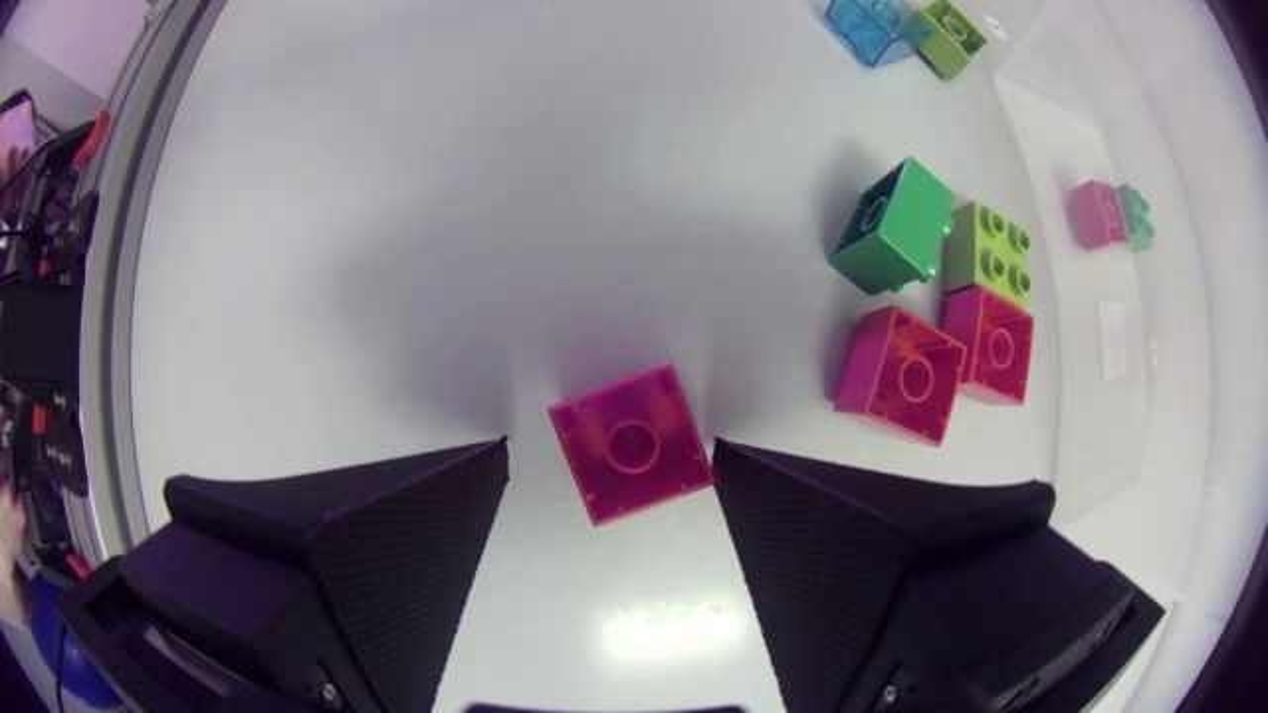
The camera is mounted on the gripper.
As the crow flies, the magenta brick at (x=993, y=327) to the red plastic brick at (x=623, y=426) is five inches.
